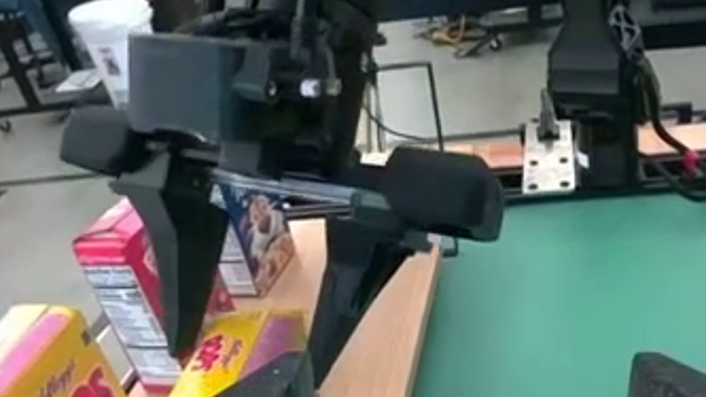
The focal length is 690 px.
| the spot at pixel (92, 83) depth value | 413.0 cm |
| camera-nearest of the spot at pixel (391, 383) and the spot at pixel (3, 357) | The spot at pixel (3, 357) |
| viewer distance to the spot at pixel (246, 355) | 28.0 cm |
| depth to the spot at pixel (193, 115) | 23.3 cm |
